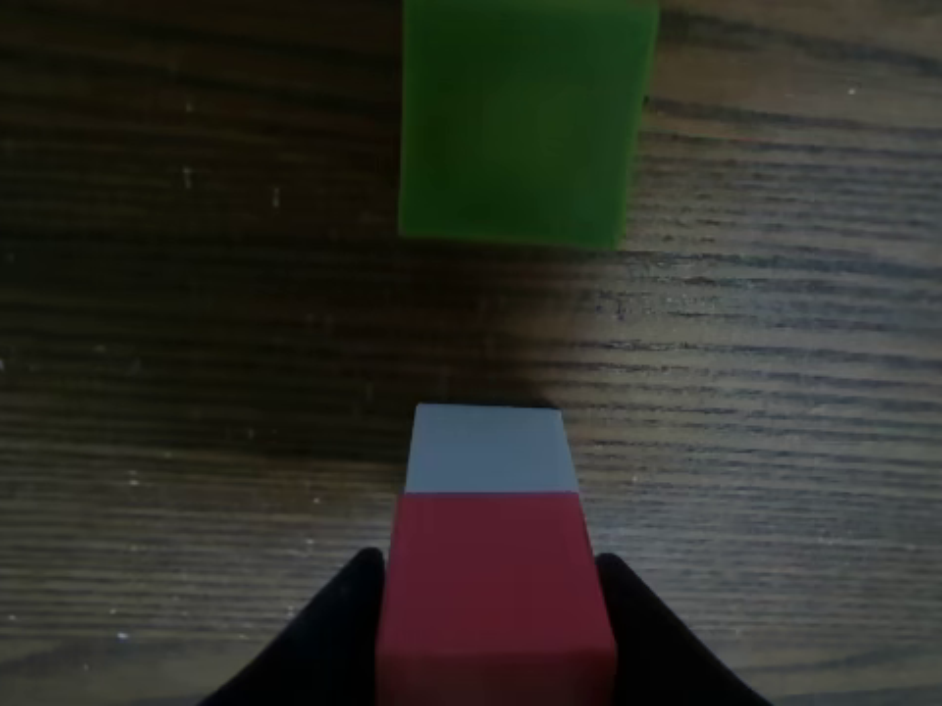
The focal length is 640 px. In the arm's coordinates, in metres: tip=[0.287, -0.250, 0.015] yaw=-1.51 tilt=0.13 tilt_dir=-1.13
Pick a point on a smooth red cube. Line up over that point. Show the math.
Smooth red cube: at (495, 569)
Where the gripper would land: (481, 487)
Gap right in the image ≈ 0.001 m
Gap up in the image ≈ 0.018 m (measured parallel to the ground, though from here the point appears below the landing spot)
Image right, in the arm's axes = (cos(yaw), sin(yaw)) = (cos(-1.51), sin(-1.51)) = (0.061, -0.998)
Image up, in the arm's axes = (-sin(yaw), cos(yaw)) = (0.998, 0.061)
Move = gap right * image right + gap up * image up = 0.001 * (0.061, -0.998) + 0.018 * (0.998, 0.061) = (0.018, 0.000) m
Target = tip + move = (0.287, -0.250) + (0.018, 0.000) = (0.305, -0.250) m
Length of the move = sqrt(0.018^2 + 0.000^2) = 0.018 m
Lined up already (within 0.02 m)? 0.018 < 0.02, so yes
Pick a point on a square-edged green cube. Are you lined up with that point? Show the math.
Square-edged green cube: at (521, 118)
Where the gripper would land: (481, 487)
Gap right in the image ≈ 0.004 m
Gap up in the image ≈ 0.068 m
Image right, in the arm's axes = (cos(yaw), sin(yaw)) = (cos(-1.51), sin(-1.51)) = (0.061, -0.998)
Image up, in the arm's axes = (-sin(yaw), cos(yaw)) = (0.998, 0.061)
Move = gap right * image right + gap up * image up = 0.004 * (0.061, -0.998) + 0.068 * (0.998, 0.061) = (0.068, 0.000) m
Target = tip + move = (0.287, -0.250) + (0.068, 0.000) = (0.355, -0.250) m
Length of the move = sqrt(0.068^2 + 0.000^2) = 0.068 m
Lined up (within 0.02 m)? 0.068 >= 0.02, so no
